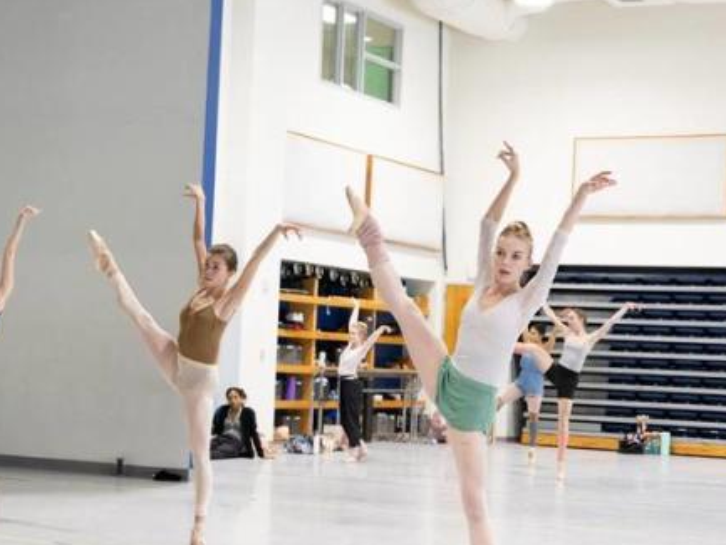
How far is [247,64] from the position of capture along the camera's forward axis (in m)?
17.7

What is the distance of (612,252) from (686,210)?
1272mm

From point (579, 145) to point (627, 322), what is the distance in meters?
2.85

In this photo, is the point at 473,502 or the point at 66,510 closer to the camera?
the point at 473,502

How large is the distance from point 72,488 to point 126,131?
350 cm

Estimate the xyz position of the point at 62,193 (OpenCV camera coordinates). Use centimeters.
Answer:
(-283, -74, 1363)

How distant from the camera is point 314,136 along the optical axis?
19200 millimetres

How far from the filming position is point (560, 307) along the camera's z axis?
22.5m

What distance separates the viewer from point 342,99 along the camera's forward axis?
65.8ft

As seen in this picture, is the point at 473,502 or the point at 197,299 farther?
the point at 197,299

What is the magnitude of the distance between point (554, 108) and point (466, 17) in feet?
8.57

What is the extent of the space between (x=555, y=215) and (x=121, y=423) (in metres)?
11.0

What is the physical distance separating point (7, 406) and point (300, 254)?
19.5 ft

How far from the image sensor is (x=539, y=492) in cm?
1363

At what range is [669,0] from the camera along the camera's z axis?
2063 centimetres

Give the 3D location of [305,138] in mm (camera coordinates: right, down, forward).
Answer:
(-746, -1737, 18958)

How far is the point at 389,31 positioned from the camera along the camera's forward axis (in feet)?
71.5

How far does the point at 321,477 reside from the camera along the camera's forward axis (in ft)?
46.7

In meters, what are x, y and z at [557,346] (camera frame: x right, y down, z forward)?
(3.10, 1.18, 23.14)

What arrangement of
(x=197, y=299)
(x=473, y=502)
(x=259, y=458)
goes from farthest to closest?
(x=259, y=458) → (x=197, y=299) → (x=473, y=502)

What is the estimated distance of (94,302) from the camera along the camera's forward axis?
1352cm

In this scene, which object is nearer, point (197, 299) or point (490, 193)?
point (197, 299)

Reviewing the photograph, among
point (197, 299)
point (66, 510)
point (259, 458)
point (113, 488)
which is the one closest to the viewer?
point (197, 299)
